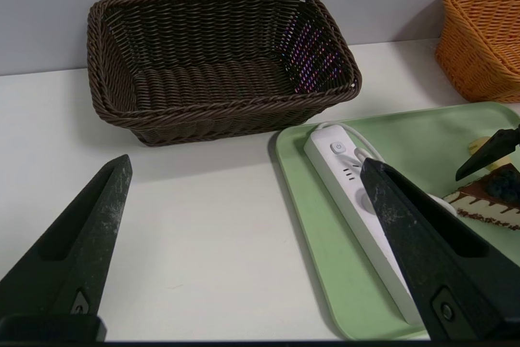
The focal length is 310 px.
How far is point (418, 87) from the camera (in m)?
0.495
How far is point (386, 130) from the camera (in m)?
0.439
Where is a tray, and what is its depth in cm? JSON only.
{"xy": [422, 139], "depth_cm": 43.7}
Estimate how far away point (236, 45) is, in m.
0.464
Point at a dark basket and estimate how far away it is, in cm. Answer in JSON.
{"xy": [218, 69], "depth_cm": 46.9}
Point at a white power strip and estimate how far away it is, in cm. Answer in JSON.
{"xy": [330, 147], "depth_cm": 38.2}
